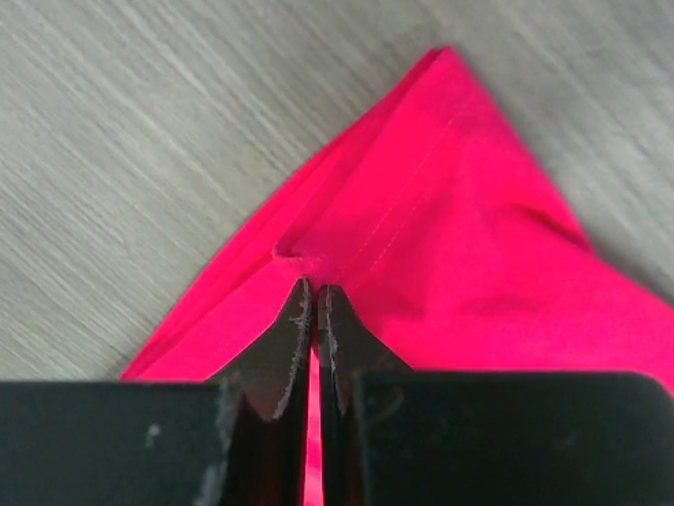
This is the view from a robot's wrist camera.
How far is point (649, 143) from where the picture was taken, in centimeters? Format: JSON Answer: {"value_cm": 19.6}
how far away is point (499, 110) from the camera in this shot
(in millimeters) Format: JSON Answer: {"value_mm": 196}
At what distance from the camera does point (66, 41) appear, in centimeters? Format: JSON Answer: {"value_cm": 20.2}
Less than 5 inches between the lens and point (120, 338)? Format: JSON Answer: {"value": false}
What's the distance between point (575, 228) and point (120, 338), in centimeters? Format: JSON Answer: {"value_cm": 20.4}
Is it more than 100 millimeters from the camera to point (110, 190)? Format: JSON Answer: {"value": true}
